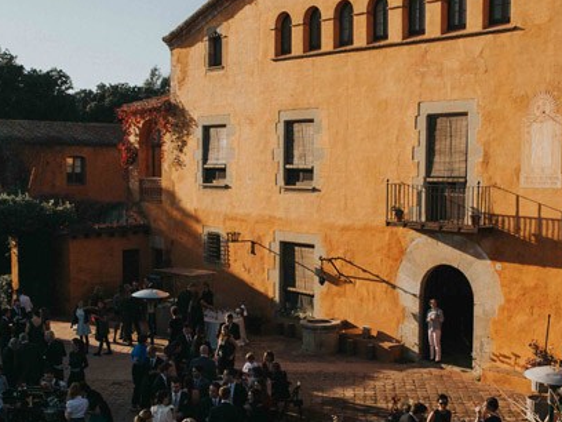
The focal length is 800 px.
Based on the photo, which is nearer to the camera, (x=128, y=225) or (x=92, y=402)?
(x=92, y=402)

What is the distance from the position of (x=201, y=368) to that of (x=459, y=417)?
15.4 ft

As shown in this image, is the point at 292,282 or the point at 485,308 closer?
the point at 485,308

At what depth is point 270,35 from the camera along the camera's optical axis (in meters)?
21.7

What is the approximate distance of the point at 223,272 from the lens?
23.2 m

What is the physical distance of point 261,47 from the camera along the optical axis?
22.0 m

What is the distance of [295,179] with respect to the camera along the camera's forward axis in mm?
21399

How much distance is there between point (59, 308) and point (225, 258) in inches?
225

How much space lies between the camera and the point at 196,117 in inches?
948

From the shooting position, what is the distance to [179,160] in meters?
24.7

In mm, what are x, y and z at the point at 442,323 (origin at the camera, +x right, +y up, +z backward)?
(3790, -2632, -18615)

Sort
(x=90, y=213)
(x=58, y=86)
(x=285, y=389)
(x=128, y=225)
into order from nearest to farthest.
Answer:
(x=285, y=389), (x=128, y=225), (x=90, y=213), (x=58, y=86)

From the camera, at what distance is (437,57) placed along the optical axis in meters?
17.9

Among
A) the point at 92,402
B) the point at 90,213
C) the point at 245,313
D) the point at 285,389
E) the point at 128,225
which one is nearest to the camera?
the point at 92,402

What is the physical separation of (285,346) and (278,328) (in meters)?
1.44

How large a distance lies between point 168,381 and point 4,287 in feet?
49.6

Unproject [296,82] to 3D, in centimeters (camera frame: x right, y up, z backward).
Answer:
(42, 334, -2103)

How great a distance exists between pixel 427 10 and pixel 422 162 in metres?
3.36

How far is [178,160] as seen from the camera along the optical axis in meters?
24.8

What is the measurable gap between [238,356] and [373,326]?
3354mm

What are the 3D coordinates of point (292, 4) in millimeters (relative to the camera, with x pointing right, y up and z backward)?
(308, 5345, -21119)

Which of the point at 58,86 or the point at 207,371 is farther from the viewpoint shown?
the point at 58,86

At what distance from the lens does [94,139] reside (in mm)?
36110
